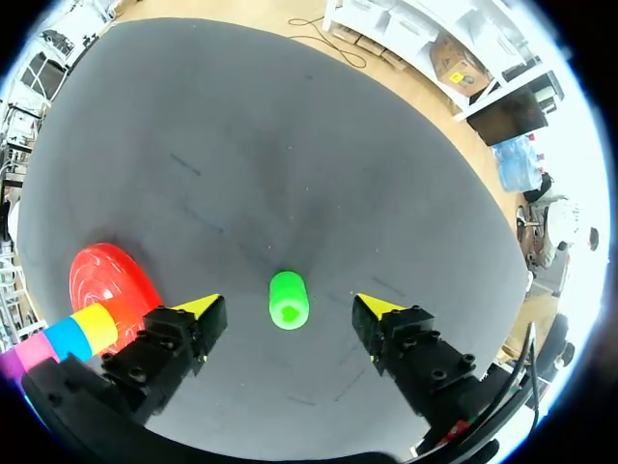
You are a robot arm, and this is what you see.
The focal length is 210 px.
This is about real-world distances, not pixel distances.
For the log: distance between the spot at pixel x=137, y=181 and the spot at pixel x=210, y=149?
approximately 8 centimetres
Is distance camera to the spot at pixel x=137, y=181 smaller than 8.9 centimetres?
no
What is the distance between the camera and the spot at pixel x=187, y=174?
approximately 16 centimetres
Work out how far the spot at pixel x=255, y=382 is from the camera's viewpoint.
approximately 16 centimetres
Distance of the spot at pixel x=210, y=149 from the lens?
approximately 16 centimetres
camera to the spot at pixel x=343, y=129 distance pls
approximately 16 centimetres
What's the distance from my viewpoint to the spot at pixel x=361, y=115?
approximately 16 centimetres
